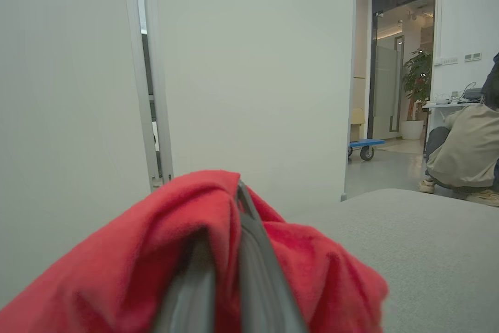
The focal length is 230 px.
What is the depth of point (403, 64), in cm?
361.3
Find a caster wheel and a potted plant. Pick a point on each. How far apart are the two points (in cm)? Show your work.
Caster wheel: pixel (366, 154), depth ≈ 313.0 cm
Potted plant: pixel (417, 77), depth ≈ 340.5 cm
Offset in the image plane ≈ 161.0 cm
Depth offset = 340.5 - 313.0 = 27.5 cm
Straight-line distance = √(offset in the image plane² + depth offset²) = √(161.0² + 27.5²) = 163.3 cm
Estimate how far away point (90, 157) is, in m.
0.634
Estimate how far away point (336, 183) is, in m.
1.171
